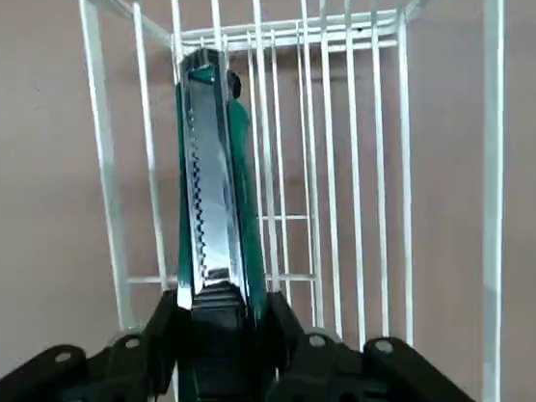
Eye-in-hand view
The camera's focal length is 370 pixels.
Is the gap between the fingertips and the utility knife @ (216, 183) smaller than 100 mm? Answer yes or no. Yes
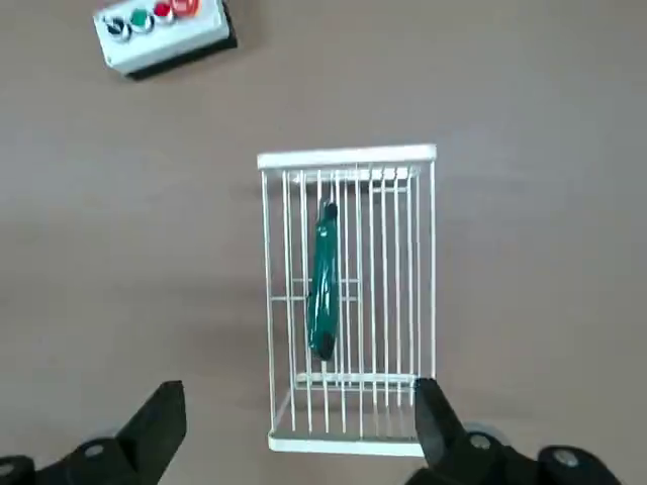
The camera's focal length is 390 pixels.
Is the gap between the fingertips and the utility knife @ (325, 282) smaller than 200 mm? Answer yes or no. No
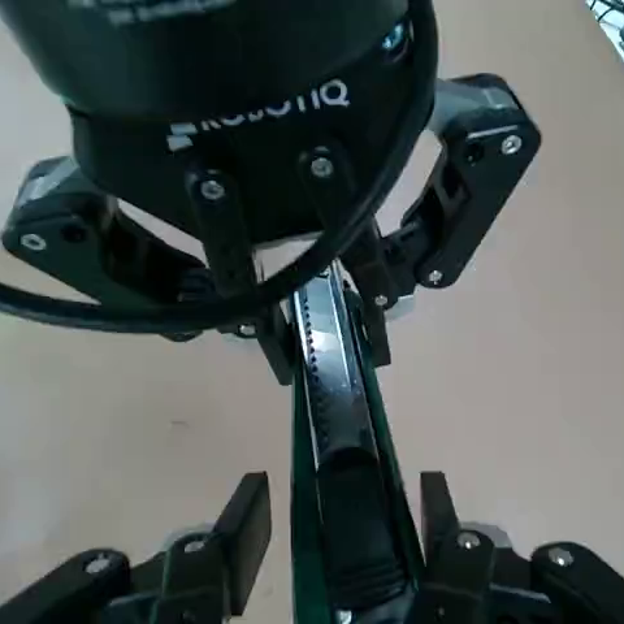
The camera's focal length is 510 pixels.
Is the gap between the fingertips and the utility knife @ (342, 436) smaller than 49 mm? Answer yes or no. Yes
